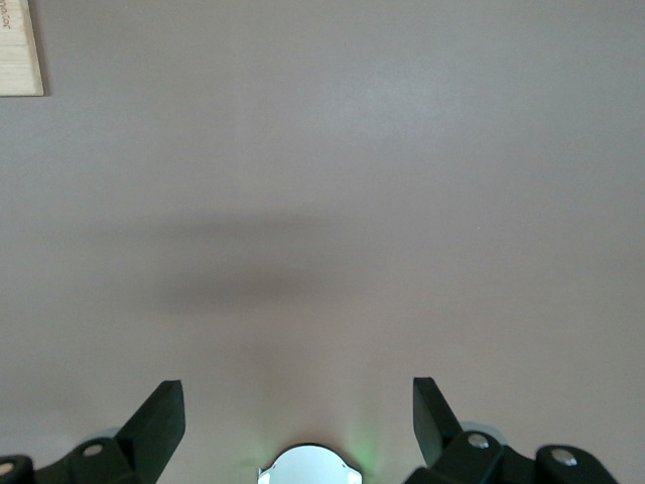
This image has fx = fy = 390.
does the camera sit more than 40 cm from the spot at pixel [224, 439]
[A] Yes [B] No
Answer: A
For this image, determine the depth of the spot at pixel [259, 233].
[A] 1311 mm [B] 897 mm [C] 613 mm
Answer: C
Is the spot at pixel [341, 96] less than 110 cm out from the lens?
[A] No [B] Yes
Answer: B
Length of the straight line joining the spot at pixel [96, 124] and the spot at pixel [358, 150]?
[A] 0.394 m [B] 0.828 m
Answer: A
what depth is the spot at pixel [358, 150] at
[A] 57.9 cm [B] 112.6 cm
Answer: A
